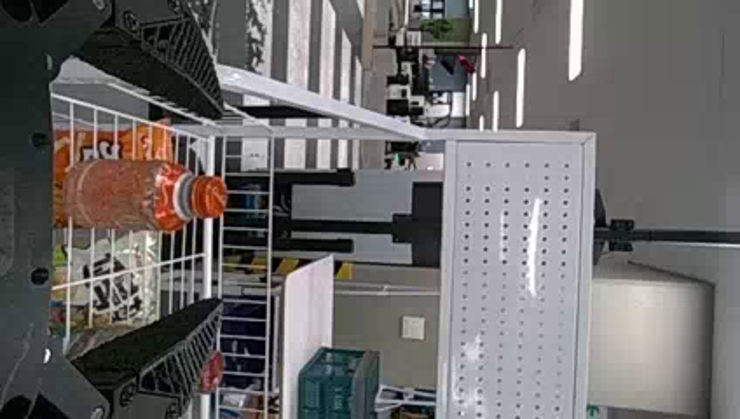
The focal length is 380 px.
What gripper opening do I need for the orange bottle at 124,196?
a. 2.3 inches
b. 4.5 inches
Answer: a
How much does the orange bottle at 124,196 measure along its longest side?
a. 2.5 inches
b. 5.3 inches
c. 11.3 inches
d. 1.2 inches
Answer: b
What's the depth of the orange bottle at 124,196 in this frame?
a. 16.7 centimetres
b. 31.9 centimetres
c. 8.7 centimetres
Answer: b
